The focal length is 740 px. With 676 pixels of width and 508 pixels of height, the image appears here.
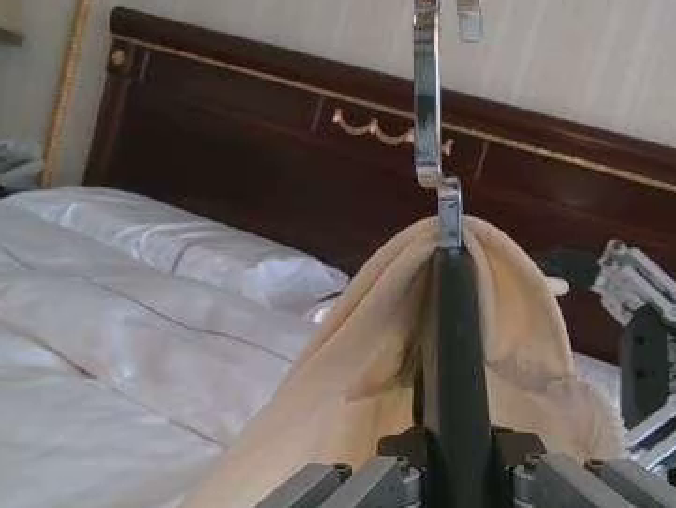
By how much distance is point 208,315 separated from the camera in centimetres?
120.0

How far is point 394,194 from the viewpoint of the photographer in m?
1.95

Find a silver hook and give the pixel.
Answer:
[427,74]

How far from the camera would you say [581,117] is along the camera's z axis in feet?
5.86

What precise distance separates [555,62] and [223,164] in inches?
38.22

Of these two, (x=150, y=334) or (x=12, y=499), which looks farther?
(x=150, y=334)

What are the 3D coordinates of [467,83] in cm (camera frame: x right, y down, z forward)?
(34.0, -44.4, 191.5)

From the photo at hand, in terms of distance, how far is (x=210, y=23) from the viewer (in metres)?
2.26

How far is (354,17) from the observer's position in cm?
205.2

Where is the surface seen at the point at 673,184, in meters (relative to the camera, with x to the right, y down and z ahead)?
(0.774, -0.161, 1.636)

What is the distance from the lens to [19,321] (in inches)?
42.34

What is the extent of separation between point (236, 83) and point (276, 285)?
2.281 ft

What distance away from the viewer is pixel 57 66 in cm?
252.3

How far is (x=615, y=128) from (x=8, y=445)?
1493mm

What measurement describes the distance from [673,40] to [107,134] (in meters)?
1.64

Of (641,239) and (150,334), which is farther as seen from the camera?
(641,239)

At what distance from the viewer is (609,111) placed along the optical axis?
1.76m

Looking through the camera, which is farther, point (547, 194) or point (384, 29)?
point (384, 29)
